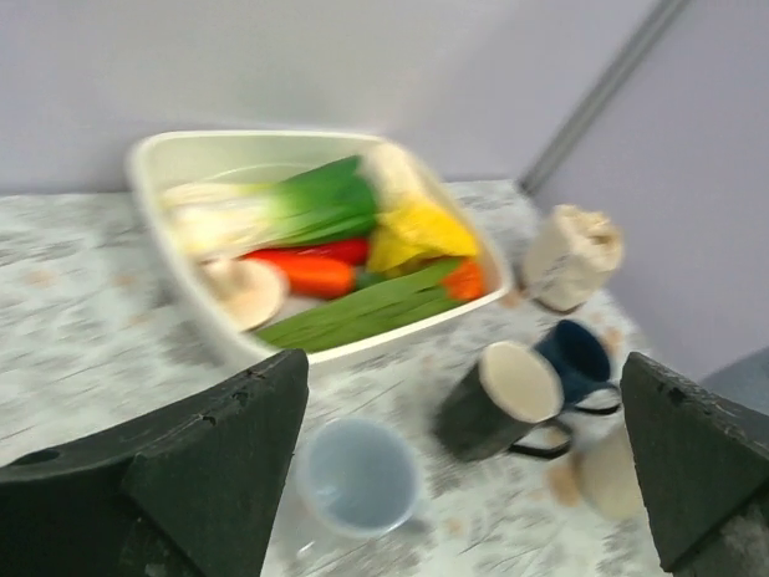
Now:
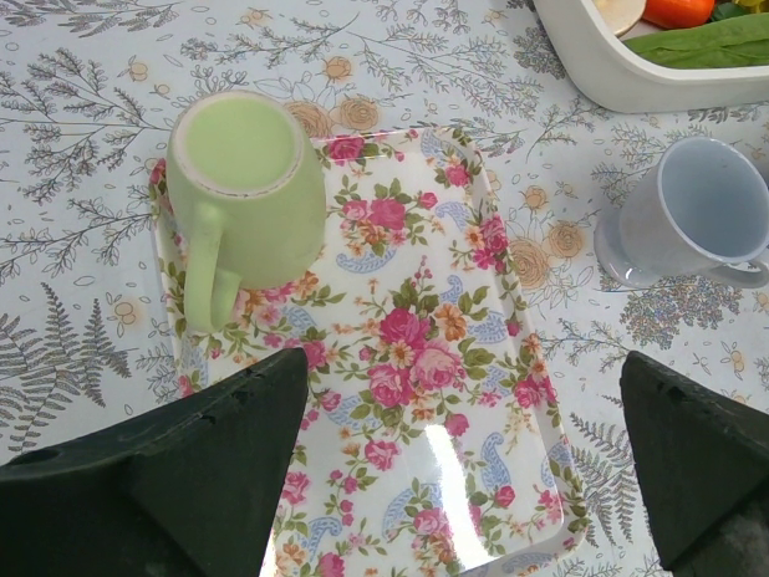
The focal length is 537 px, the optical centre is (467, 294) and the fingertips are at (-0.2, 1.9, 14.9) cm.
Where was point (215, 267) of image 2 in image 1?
out of view
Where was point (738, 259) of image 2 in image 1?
[394, 524]
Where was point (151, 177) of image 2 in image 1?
out of view
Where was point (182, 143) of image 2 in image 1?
out of view
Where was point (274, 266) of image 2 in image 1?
out of view
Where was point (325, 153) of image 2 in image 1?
out of view
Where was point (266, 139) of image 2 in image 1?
out of view
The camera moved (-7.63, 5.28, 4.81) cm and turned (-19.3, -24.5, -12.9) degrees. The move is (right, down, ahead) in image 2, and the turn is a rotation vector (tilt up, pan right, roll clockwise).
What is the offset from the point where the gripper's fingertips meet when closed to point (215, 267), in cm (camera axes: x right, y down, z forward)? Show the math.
In image 1: out of view, so can't triangulate
Estimated depth ≈ 25.7 cm
Right of the camera = (x - centre x) × depth / focal length = (215 - 467) × 25.7 / 537 = -12.1 cm
Down from the camera = (y - centre y) × depth / focal length = (267 - 294) × 25.7 / 537 = -1.3 cm
Offset = (right, down, depth) - fingertips = (-12.1, -1.3, 25.7) - (-0.2, 1.9, 14.9) = (-11.9, -3.2, 10.8) cm
If I closed now, would that point be between the fingertips? no
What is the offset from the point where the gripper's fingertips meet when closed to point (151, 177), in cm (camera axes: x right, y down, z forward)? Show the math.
In image 1: out of view, so can't triangulate
Estimated depth ≈ 31.2 cm
Right of the camera ≈ -18.6 cm
Down from the camera ≈ -6.9 cm
Offset = (right, down, depth) - fingertips = (-18.6, -6.9, 31.2) - (-0.2, 1.9, 14.9) = (-18.4, -8.8, 16.3) cm
If I closed now, would that point be between the fingertips? no
